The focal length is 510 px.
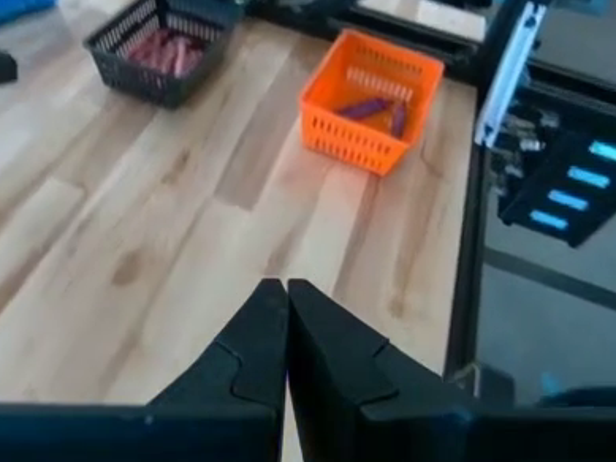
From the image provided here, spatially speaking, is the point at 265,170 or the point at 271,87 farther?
the point at 271,87

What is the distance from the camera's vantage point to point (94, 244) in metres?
0.40

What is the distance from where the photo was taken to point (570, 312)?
5.373 ft

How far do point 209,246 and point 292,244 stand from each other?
7.1 cm

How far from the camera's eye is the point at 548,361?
1.52 metres

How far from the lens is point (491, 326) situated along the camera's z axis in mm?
1540

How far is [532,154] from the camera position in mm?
697

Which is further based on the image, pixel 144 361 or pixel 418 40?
pixel 418 40

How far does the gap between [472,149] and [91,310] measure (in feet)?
1.39

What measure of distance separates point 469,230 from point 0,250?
41.1 cm

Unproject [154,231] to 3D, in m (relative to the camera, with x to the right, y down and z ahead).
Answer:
(-0.130, 0.001, 0.420)

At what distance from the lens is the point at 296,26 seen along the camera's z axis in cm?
64.4

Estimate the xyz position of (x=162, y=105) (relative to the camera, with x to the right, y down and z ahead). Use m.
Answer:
(-0.150, -0.129, 0.508)

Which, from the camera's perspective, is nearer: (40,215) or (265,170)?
(40,215)

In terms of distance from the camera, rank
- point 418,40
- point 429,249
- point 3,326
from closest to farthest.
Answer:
point 3,326 → point 429,249 → point 418,40

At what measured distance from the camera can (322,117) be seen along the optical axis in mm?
479

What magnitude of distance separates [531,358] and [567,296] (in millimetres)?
279

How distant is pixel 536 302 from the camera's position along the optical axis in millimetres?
1629

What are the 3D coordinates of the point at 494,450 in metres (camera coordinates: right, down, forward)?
(0.013, 0.015, 0.038)

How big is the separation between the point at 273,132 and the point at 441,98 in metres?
0.22

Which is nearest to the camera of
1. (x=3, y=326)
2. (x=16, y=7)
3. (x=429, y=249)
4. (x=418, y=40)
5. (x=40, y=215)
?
(x=3, y=326)

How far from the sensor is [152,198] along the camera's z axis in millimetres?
440

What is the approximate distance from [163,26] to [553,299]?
147.1 centimetres
